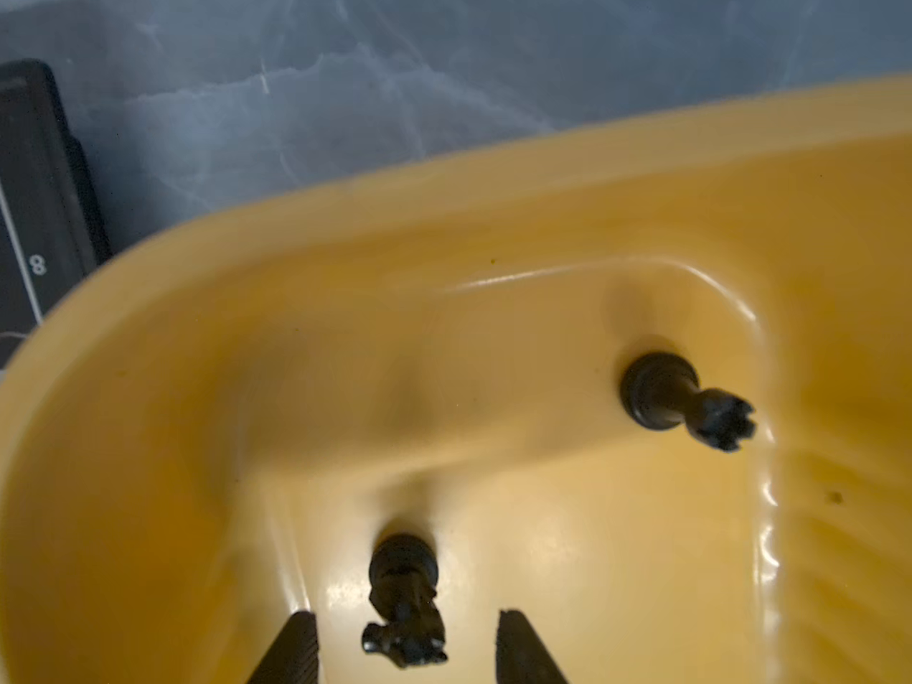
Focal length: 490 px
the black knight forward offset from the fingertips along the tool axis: 1.2 centimetres
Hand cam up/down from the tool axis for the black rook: up
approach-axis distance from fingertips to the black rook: 2.5 centimetres
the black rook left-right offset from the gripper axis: 6.0 centimetres right
